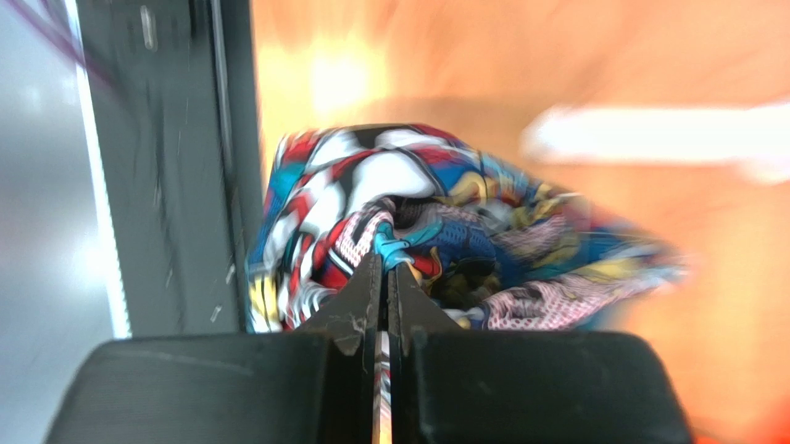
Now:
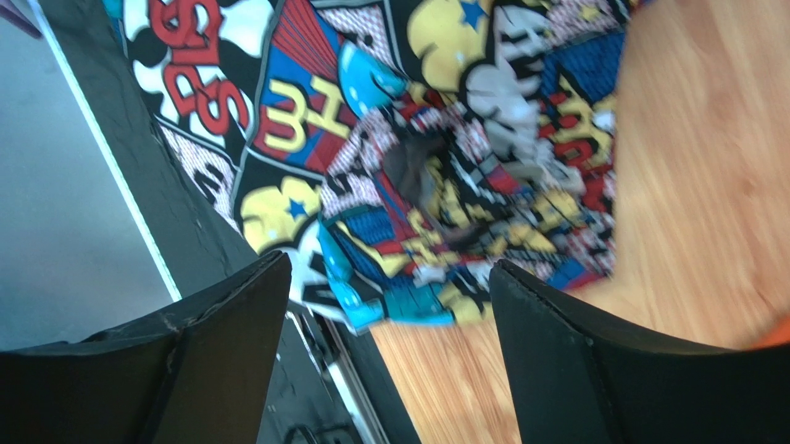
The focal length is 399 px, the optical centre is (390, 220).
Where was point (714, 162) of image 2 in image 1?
hidden
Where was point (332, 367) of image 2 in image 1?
hidden
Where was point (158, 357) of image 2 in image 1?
on the gripper
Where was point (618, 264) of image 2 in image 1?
hidden
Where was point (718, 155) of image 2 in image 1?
hidden
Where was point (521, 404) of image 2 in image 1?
on the gripper
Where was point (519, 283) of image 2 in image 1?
on the gripper
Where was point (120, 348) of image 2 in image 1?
on the gripper
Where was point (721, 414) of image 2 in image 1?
on the gripper
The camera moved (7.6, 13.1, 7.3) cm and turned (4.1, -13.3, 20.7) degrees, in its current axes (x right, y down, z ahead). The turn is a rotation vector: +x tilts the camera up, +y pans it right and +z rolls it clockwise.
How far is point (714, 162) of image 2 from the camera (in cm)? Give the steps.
In image 1: hidden, so can't triangulate
Depth by eye ≈ 22.8 cm
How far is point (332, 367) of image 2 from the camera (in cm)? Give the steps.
In image 1: hidden, so can't triangulate
Depth by eye ≈ 32.9 cm
